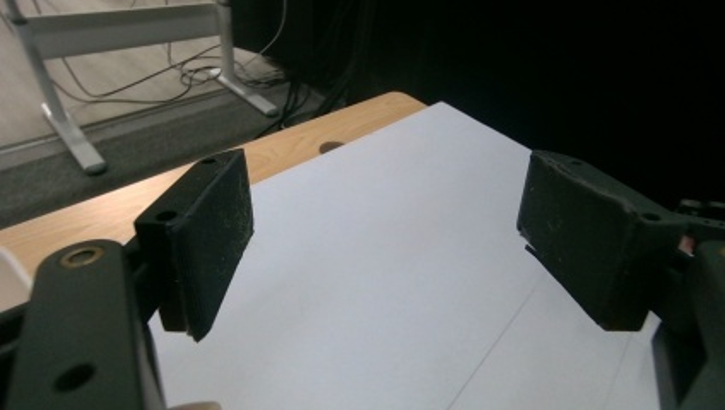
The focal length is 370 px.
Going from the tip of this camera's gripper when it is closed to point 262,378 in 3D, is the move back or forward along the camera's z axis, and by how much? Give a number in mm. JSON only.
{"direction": "forward", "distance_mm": 165}

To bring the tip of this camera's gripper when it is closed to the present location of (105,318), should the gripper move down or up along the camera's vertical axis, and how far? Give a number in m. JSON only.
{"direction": "down", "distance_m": 0.021}

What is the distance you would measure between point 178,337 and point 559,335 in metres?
0.334

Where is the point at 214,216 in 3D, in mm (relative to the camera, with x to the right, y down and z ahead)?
(-34, 2, 85)

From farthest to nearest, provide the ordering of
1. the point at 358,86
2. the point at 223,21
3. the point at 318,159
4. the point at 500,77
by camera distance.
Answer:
1. the point at 223,21
2. the point at 358,86
3. the point at 500,77
4. the point at 318,159

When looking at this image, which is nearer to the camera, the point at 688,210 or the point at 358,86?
the point at 688,210

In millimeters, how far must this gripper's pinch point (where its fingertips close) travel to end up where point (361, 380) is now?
224

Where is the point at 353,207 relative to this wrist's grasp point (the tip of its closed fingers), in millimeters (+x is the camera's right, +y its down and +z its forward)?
(-15, 7, 320)

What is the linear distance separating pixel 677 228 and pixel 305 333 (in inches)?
10.89

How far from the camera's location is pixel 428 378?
11.60 inches

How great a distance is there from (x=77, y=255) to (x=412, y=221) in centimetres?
37.7

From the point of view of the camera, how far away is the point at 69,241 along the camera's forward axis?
1.132 ft

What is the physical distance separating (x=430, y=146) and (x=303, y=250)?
0.284m

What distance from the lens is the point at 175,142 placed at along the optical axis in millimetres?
1568

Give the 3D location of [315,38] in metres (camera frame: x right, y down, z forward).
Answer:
(-0.230, -0.825, 1.826)

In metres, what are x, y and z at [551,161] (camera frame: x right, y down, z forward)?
(0.050, -0.012, 0.097)

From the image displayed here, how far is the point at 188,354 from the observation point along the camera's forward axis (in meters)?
0.277

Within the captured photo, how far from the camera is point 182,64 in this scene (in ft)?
6.922

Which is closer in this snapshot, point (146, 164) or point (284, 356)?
point (284, 356)

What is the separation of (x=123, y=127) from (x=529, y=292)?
1753 mm

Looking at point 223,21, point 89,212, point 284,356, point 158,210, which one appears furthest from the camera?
point 223,21

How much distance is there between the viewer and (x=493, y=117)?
4.440 ft

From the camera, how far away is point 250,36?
1.996 metres

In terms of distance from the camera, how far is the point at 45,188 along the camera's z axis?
1.254 m

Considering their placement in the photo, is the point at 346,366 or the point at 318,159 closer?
the point at 346,366

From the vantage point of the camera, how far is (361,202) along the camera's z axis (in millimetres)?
436

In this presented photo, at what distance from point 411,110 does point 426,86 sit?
0.928 meters
